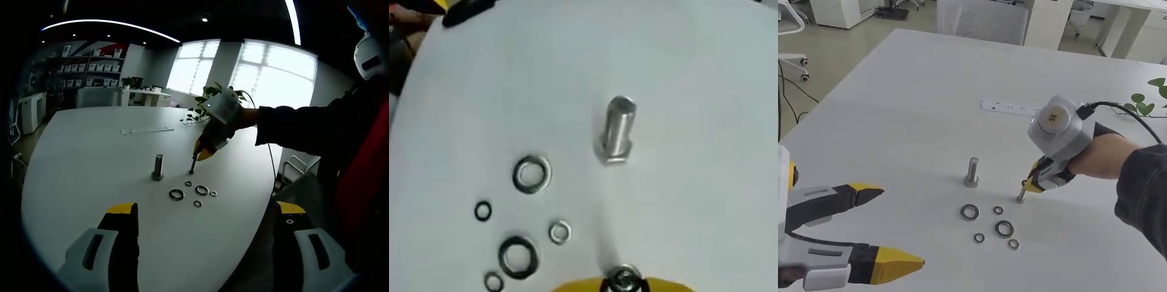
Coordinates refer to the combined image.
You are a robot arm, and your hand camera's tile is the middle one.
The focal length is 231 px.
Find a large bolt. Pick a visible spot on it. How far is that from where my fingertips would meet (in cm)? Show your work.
Where the fingertips would meet: at (622, 283), depth: about 12.5 cm
Large bolt: at (619, 127), depth: about 15.9 cm
Forward = object depth - fingertip depth = 15.9 - 12.5 = 3.4 cm
Right of the fingertips: about -0.1 cm
Down from the fingertips: about -9.8 cm
Straight-line distance = sqrt(forward^2 + right^2 + down^2) = sqrt(3.4^2 + (-0.1)^2 + (-9.8)^2) = 10.4 cm
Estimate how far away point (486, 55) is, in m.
0.244
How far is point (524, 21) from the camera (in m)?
0.279
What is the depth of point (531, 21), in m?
0.280
